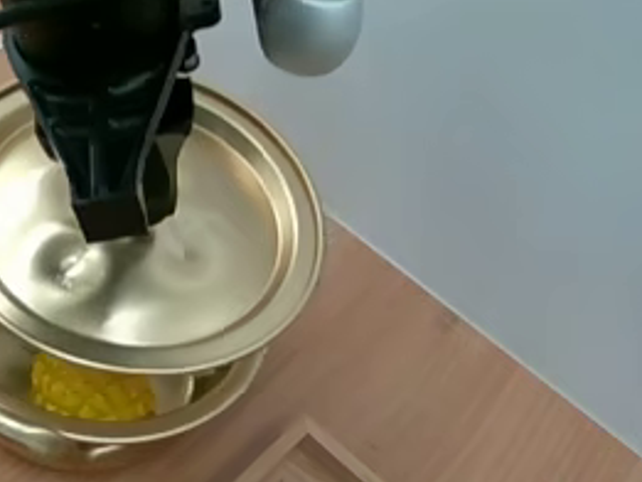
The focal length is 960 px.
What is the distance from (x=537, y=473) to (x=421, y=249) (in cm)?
14.4

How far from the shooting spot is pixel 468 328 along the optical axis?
58.8cm

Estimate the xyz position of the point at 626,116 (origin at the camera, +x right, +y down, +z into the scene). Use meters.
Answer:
(0.138, -0.056, 0.476)

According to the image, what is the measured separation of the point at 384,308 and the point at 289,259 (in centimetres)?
16.6

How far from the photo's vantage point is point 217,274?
406mm

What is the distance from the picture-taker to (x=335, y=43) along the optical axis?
26.8 centimetres

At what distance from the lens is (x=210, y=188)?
1.435 ft

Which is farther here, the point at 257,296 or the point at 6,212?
the point at 257,296

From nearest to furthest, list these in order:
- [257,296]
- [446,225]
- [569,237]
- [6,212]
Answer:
[6,212] < [257,296] < [569,237] < [446,225]

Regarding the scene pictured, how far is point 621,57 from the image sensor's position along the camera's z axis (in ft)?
1.523

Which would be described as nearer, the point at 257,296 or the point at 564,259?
the point at 257,296

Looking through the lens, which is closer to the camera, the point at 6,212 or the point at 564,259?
the point at 6,212

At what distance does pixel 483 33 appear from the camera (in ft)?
1.628

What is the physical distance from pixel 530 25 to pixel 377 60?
0.292ft

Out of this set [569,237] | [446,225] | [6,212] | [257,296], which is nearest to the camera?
[6,212]

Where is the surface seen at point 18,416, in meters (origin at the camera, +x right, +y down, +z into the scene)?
(-0.116, 0.068, 0.351)

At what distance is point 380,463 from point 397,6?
9.34 inches

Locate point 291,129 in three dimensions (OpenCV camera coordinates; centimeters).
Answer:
(-2.0, -6.8, 59.8)

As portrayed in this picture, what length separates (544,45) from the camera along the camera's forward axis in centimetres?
48.1

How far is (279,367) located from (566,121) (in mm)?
190

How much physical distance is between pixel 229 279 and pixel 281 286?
0.072 feet

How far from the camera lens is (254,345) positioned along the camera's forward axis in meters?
0.381

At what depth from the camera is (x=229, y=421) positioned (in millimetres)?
489
